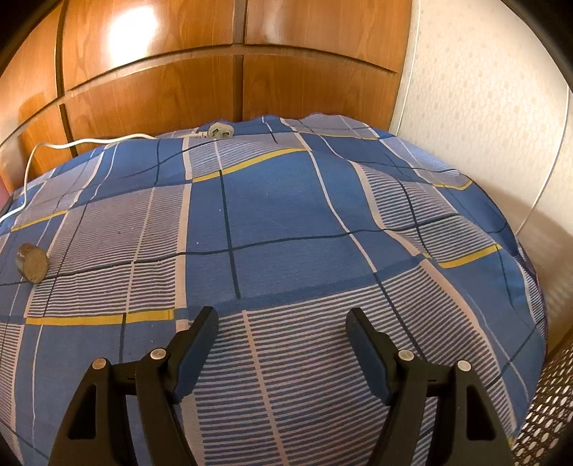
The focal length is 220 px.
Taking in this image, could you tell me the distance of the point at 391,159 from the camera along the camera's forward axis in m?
0.312

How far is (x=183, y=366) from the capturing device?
67 millimetres

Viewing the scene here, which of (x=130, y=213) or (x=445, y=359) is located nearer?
(x=445, y=359)

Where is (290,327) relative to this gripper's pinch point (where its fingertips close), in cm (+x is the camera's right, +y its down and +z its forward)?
(0.4, 0.7, -0.9)

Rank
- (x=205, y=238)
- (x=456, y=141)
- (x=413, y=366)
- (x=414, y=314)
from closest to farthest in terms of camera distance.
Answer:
(x=413, y=366), (x=414, y=314), (x=205, y=238), (x=456, y=141)

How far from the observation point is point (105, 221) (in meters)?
0.170

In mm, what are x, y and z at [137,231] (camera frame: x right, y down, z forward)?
(-127, -17, 165)

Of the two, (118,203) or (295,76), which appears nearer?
(118,203)

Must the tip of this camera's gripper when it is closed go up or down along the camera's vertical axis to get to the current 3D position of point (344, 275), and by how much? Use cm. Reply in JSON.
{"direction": "up", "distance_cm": 1.9}

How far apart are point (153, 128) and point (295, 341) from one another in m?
0.457

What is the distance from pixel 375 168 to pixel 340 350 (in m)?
0.262

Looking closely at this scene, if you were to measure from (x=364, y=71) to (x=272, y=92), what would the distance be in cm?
22.7

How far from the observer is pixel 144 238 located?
15.9 cm

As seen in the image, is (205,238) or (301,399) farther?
(205,238)

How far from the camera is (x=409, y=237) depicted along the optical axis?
0.184 meters

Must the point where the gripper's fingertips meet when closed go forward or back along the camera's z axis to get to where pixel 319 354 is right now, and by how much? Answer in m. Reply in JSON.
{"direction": "back", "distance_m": 0.020}

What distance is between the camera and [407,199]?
186 mm

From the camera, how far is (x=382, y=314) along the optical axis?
0.128 m

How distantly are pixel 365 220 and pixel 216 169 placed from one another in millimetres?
166

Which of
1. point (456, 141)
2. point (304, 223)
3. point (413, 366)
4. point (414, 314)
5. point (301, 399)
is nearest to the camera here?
point (413, 366)

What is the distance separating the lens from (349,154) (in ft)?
0.987

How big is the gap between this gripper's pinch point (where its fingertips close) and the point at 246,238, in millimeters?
66

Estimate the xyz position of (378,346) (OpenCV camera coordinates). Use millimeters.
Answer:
(39, 39, 77)

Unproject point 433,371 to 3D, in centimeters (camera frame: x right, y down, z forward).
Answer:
(5.9, 4.7, 6.1)

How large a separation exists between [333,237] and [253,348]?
108 millimetres

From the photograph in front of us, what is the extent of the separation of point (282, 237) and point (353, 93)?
447 millimetres

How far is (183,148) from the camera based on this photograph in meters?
0.231
